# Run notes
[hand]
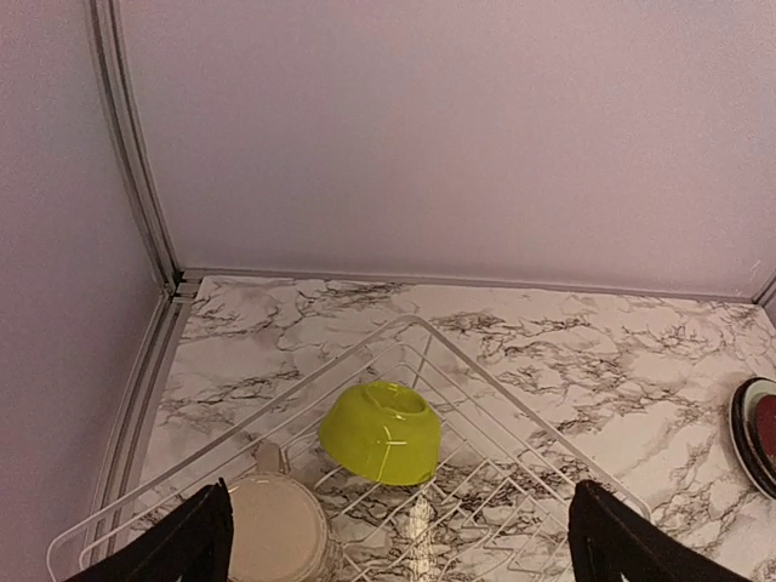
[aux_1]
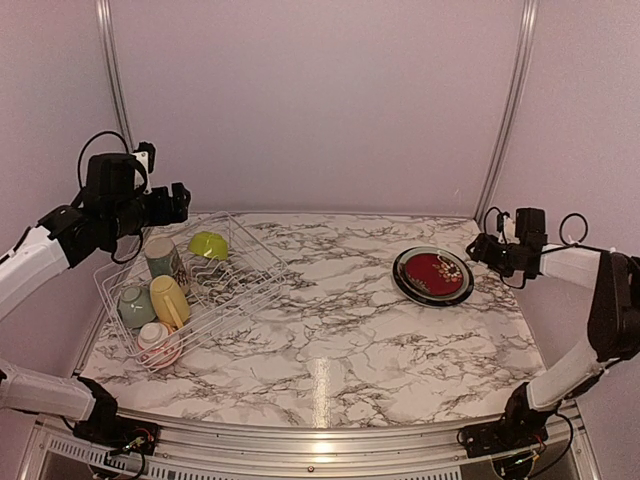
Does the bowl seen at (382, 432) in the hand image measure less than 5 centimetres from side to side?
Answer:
no
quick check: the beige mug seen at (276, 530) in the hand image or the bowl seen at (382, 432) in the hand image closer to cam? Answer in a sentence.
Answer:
The closer one is the beige mug.
